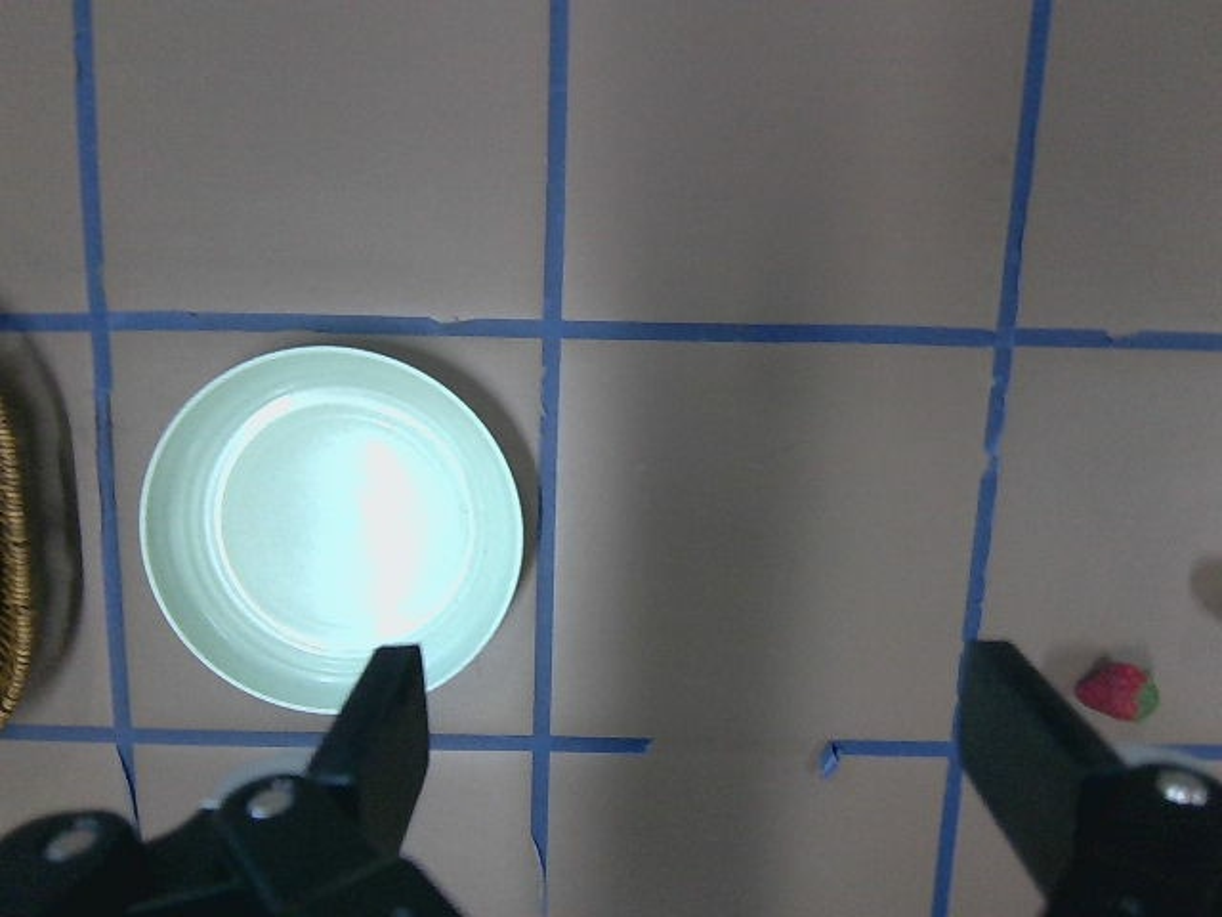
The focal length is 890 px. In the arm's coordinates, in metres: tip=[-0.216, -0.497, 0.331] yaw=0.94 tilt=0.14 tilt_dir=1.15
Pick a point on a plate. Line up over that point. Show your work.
Plate: at (333, 511)
Going straight down, the gripper lands at: (578, 419)
Offset right in the image ≈ -0.131 m
Offset up in the image ≈ -0.044 m
Image right, in the arm's axes = (cos(yaw), sin(yaw)) = (cos(0.94), sin(0.94)) = (0.590, 0.808)
Image up, in the arm's axes = (-sin(yaw), cos(yaw)) = (-0.808, 0.590)
Move = offset right × image right + offset up × image up = -0.131 × (0.590, 0.808) + (-0.044) × (-0.808, 0.590) = (-0.042, -0.132) m
Target = tip + move = (-0.216, -0.497) + (-0.042, -0.132) = (-0.258, -0.629) m
Length of the move = √((-0.042)² + (-0.132)²) = 0.139 m
Lined up before moving (within 0.02 m)? 0.139 ≥ 0.02, so no
